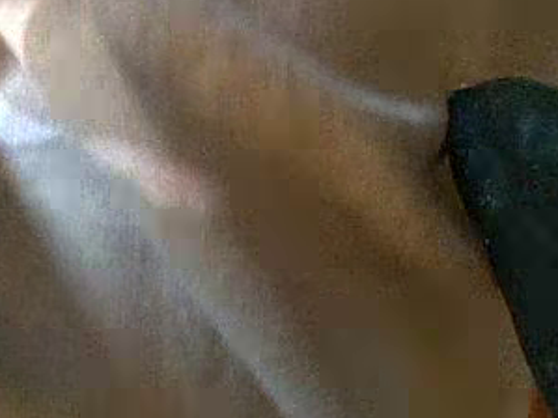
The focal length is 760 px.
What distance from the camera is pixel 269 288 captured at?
0.300 ft

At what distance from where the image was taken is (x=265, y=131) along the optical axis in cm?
8.9

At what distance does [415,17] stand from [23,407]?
7.0 cm

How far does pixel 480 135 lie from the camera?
0.316 ft

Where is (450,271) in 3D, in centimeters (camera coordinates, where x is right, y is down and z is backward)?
(2.2, 0.8, -9.9)

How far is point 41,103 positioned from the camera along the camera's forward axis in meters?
0.088

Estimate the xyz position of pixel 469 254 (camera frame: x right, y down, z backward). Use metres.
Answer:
(0.024, 0.006, -0.100)

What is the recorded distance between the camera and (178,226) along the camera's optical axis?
0.294 ft

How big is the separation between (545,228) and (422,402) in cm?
2.8

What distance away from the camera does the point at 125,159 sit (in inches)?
3.46

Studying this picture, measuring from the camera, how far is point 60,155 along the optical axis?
0.090 meters

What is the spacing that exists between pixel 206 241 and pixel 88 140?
0.019 metres

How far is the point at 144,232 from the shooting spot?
9.0cm

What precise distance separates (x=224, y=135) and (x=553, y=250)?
3.8 centimetres

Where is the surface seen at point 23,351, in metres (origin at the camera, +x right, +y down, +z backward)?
(-0.032, 0.018, -0.091)

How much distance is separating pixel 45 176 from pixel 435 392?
56 mm

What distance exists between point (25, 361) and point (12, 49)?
0.126 feet

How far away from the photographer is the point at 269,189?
9.1 cm
